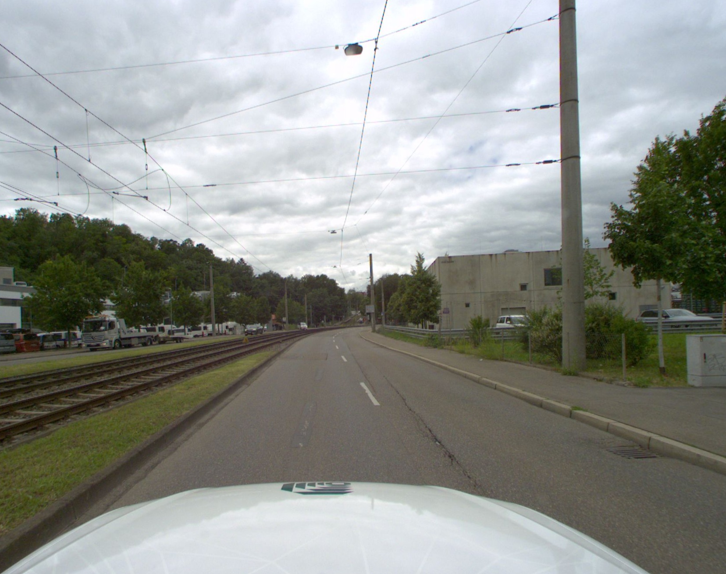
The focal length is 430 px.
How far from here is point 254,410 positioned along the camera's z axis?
7327mm

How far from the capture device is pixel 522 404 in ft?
27.2

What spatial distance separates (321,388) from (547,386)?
4.93 metres

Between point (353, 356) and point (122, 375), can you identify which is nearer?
point (122, 375)

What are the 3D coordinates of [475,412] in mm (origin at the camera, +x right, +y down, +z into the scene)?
(1893, 2145, 7472)

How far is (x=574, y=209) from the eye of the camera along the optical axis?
43.6 feet

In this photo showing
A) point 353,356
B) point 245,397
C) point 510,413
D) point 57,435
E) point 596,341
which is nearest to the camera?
point 57,435

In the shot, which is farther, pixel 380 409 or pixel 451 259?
pixel 451 259

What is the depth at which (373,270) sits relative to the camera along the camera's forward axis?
62.0m

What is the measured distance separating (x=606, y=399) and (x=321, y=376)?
6748 mm

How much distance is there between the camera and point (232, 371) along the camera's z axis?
463 inches

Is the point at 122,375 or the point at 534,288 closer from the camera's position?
the point at 122,375

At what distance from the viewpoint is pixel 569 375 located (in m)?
11.2

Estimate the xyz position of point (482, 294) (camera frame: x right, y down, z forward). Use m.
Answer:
(11.28, 0.82, 42.94)

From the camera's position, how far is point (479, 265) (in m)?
43.2

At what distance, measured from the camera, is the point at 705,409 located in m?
7.06

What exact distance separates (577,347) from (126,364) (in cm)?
1710

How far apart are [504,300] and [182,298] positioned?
4054 cm

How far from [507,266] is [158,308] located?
36991 millimetres

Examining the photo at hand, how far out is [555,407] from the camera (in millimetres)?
7769

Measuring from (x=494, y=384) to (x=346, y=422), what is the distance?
5053mm

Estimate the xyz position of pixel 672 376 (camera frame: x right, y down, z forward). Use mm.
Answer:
(7289, 2169, 11057)

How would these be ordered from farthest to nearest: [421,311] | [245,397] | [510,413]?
[421,311] > [245,397] > [510,413]
